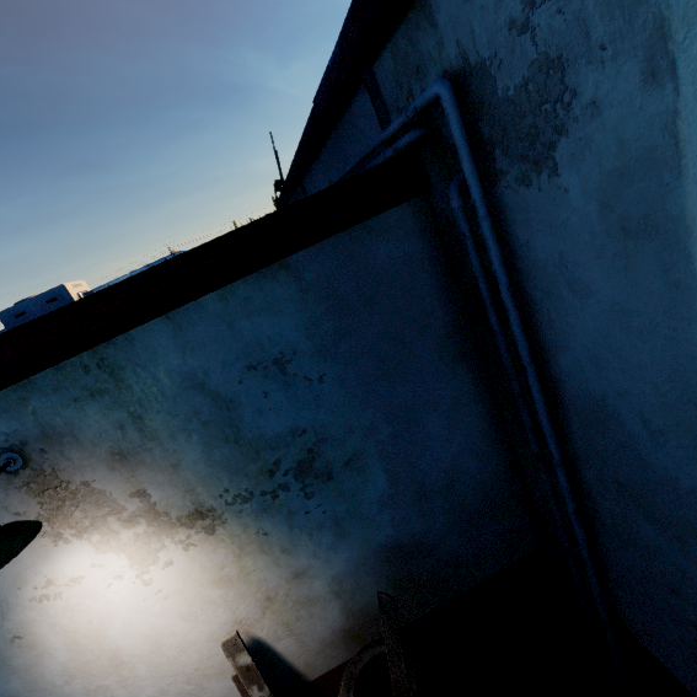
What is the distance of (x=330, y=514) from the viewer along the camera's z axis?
2921mm

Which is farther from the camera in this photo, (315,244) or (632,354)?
(315,244)

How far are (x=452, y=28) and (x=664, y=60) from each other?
953 millimetres

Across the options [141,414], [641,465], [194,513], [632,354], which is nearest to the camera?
[632,354]

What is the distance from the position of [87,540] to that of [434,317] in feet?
8.97

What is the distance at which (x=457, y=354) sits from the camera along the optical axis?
112 inches

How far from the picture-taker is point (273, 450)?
2707 millimetres

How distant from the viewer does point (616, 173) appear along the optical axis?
126 cm

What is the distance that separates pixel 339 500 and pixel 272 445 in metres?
0.69

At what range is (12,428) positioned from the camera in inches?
91.3

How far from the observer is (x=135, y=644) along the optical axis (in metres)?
2.82

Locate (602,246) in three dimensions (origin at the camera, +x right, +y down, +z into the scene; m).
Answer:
(0.93, -0.37, 1.44)

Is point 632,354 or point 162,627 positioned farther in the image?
point 162,627

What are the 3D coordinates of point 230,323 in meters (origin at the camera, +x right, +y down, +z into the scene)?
(-0.73, -0.15, 2.45)

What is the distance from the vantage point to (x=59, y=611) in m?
2.64

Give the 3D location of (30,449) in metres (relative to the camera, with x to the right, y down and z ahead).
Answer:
(-1.91, 0.61, 2.37)

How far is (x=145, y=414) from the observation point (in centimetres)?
246

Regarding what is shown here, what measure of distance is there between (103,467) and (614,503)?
9.95 feet

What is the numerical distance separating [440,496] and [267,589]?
4.92 ft

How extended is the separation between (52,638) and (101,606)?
38 cm

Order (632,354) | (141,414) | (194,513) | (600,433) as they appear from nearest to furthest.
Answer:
1. (632,354)
2. (600,433)
3. (141,414)
4. (194,513)

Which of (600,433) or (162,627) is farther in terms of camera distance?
(162,627)

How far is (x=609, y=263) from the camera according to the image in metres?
1.45
